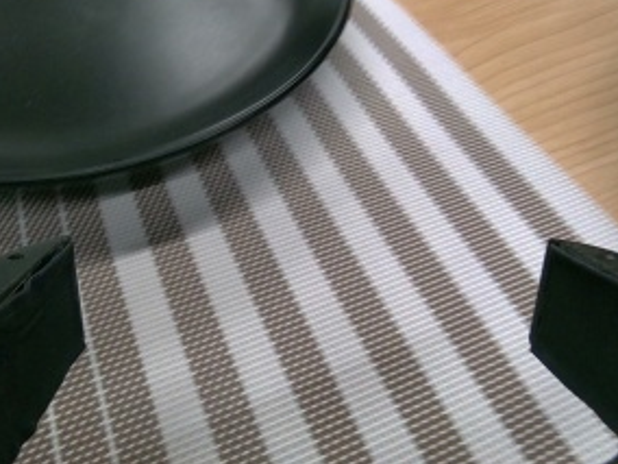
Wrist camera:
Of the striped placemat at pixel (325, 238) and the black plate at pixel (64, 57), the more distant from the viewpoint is the black plate.
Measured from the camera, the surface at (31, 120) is 6 inches away.
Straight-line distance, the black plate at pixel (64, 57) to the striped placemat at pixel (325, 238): 5 inches.
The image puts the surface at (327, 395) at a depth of 5 inches.
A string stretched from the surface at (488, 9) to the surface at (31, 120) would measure 8 inches.
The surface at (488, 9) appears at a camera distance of 9 inches.
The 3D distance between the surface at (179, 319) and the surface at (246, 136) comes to 3 inches.
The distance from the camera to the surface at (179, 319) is 5 inches.
